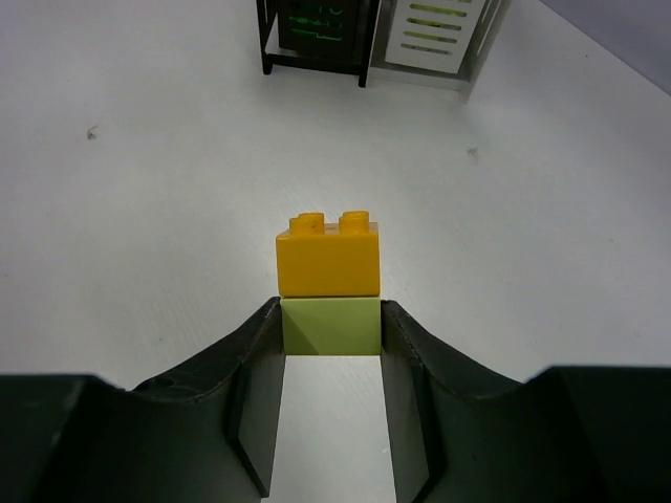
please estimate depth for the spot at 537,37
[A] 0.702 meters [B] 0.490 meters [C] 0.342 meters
[B]
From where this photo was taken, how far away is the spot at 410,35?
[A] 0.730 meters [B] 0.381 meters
[B]
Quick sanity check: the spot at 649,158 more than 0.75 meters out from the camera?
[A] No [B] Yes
[A]
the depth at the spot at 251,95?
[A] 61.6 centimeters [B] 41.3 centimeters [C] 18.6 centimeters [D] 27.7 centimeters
[B]
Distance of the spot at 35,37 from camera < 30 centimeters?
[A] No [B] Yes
[A]
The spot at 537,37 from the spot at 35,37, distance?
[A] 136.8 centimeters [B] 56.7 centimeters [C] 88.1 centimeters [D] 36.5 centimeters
[B]
